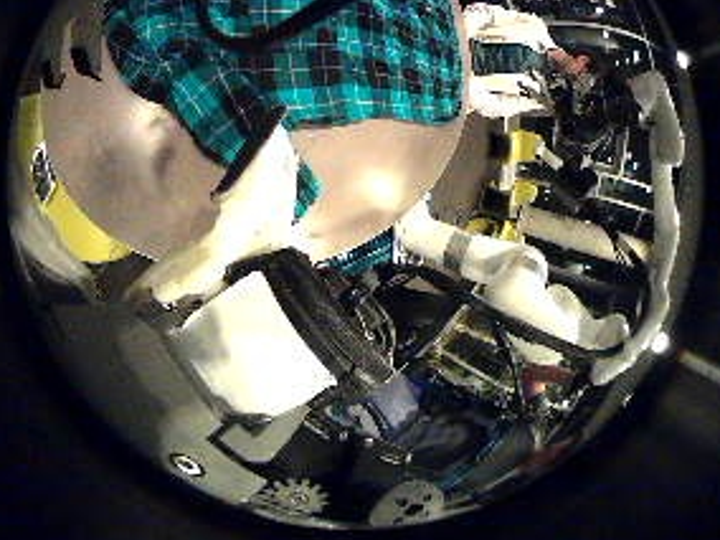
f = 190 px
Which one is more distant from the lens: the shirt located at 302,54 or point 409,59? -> point 409,59
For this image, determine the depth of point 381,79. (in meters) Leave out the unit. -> 0.166
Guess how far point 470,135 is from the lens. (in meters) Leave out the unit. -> 1.665
